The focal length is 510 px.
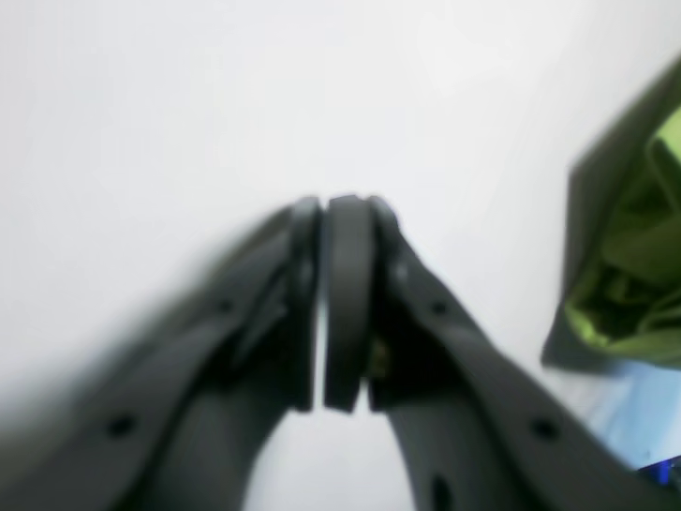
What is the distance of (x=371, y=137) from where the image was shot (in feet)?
0.427

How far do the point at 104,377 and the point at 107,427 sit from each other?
67mm

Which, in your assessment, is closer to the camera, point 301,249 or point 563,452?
point 563,452

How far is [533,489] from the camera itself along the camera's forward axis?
55 millimetres

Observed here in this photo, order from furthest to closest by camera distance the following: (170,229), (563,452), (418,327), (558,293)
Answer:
(558,293) → (170,229) → (418,327) → (563,452)

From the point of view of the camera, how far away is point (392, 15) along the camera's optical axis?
0.120 m

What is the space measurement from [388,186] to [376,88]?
0.026 metres

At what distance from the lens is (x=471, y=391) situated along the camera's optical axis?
6.9cm

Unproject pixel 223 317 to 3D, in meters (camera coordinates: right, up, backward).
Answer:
(-0.019, -0.010, -0.083)

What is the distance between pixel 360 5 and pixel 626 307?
0.522 feet

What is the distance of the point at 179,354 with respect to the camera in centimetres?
7.5

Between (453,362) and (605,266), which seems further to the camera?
(605,266)

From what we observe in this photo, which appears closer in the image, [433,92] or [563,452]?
[563,452]

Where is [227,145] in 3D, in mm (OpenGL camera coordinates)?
(-25, 24, -115)

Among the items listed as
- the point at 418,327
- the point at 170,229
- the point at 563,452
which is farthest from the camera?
the point at 170,229

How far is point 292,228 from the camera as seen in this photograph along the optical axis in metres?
0.106

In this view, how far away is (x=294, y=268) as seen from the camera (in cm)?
9.5

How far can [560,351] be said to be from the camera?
0.213m

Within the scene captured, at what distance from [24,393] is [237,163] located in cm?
7.2

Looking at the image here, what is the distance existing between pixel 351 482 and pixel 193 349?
0.424 ft

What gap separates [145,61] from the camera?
0.330 ft

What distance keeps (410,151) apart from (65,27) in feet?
0.273

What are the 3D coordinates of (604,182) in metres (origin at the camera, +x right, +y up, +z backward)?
(0.095, 0.026, -0.184)
